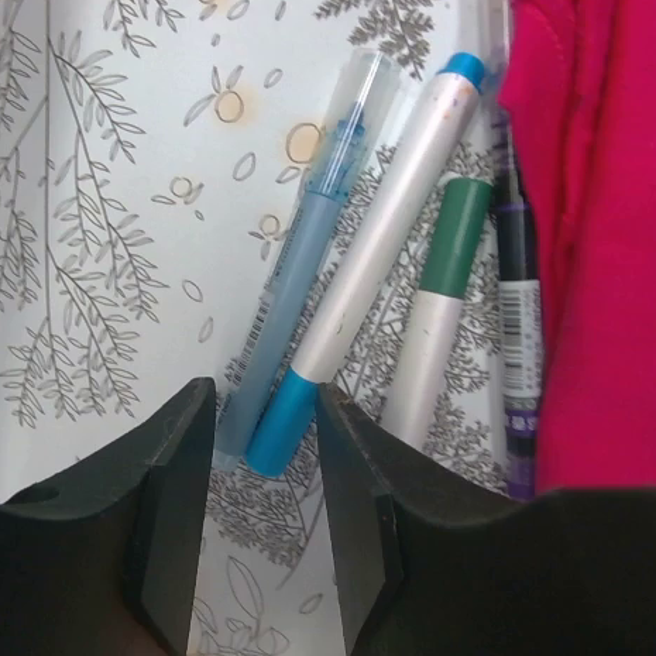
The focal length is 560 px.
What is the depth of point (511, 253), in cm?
13.8
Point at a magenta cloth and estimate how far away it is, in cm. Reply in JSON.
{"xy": [617, 86], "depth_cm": 12.4}
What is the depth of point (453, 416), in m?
0.15
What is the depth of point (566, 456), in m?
0.13
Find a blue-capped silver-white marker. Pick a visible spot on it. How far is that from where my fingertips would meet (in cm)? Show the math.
Where the fingertips would meet: pixel (264, 392), depth ≈ 14.9 cm
Blue-capped silver-white marker: pixel (436, 126), depth ≈ 14.6 cm
Ahead = object depth − fingertip depth = 14.6 − 14.9 = -0.3 cm
Right of the fingertips ≈ 4.6 cm
Down from the fingertips ≈ -7.1 cm
Straight-line distance = √(ahead² + right² + down²) = √((-0.3)² + 4.6² + (-7.1)²) = 8.5 cm
